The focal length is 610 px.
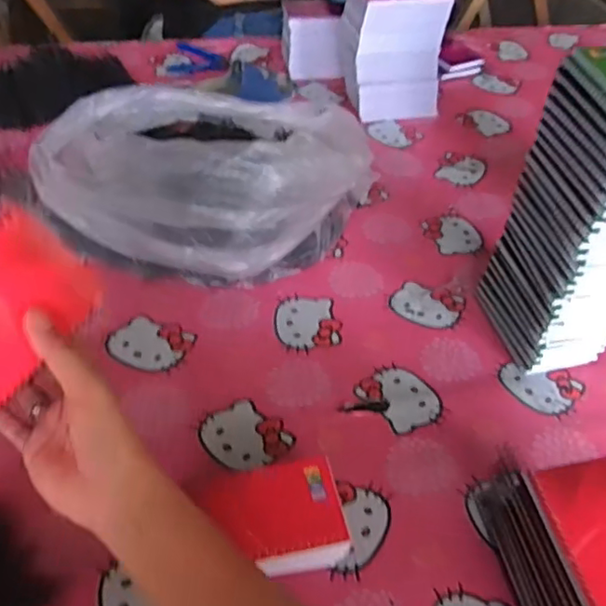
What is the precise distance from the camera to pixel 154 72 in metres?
1.126

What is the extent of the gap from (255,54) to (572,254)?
32.80 inches

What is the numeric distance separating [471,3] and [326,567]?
8.352ft

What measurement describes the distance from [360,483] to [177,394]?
8.06 inches

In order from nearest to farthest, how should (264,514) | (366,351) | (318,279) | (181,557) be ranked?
1. (181,557)
2. (264,514)
3. (366,351)
4. (318,279)

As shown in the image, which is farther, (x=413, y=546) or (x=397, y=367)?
(x=397, y=367)

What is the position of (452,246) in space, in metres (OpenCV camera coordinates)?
(0.199, -0.072, 0.807)

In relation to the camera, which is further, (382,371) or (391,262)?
(391,262)

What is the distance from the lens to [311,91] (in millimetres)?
1096

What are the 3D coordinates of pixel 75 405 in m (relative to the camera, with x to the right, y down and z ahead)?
(-0.134, 0.062, 0.363)

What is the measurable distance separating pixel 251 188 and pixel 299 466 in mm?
301

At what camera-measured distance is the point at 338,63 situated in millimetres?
1088

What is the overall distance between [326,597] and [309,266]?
1.312 ft

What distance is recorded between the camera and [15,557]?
49.2cm

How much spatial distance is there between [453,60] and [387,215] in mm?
514

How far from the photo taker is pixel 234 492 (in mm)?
473

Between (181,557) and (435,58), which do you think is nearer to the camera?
(181,557)

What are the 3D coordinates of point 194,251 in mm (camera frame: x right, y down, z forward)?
(-118, -53, 686)

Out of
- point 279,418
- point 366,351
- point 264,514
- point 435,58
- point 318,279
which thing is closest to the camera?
point 264,514

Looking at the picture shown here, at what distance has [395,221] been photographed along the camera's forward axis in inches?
33.27

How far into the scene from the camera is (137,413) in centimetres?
58.4

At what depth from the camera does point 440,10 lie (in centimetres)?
95.1

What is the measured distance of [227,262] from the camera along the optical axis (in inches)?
27.01
